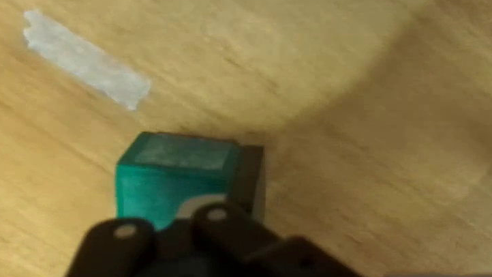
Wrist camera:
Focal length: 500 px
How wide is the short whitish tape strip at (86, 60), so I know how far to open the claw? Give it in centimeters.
1.3 cm

